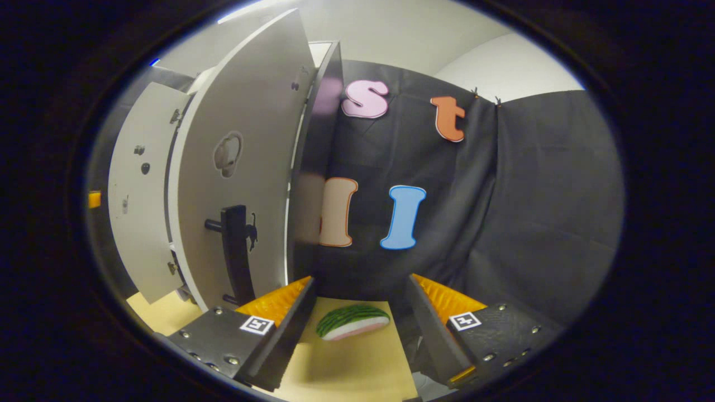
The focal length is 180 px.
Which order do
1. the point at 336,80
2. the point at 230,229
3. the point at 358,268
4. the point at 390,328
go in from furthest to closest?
the point at 358,268 → the point at 390,328 → the point at 336,80 → the point at 230,229

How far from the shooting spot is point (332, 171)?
699 millimetres

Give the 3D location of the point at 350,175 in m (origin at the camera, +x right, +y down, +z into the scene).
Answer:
(-0.032, -0.136, 0.710)

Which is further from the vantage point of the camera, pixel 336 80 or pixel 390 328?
pixel 390 328

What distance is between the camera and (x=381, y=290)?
838 mm

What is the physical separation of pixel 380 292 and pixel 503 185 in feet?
2.886

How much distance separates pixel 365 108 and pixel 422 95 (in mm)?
303

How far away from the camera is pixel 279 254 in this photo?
329mm

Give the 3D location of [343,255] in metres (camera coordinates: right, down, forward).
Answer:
(-0.070, 0.260, 0.790)

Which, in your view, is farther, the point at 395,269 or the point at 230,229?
the point at 395,269

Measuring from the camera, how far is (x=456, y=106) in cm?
66.9

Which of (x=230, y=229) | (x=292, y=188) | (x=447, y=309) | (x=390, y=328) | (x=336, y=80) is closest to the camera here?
(x=447, y=309)

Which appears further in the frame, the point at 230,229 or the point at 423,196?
the point at 423,196

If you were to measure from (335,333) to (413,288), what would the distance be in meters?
0.590

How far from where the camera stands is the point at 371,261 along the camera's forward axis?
80.9 cm

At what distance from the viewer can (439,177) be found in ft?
2.410

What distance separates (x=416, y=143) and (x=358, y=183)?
320 mm

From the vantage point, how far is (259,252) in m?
0.246

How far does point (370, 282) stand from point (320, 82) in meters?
0.926

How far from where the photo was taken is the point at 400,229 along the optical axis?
78.6 centimetres

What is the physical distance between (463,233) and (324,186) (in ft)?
2.345

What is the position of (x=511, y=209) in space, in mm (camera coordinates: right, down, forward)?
(697, 22, 593)

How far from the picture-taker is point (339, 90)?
1.795 ft
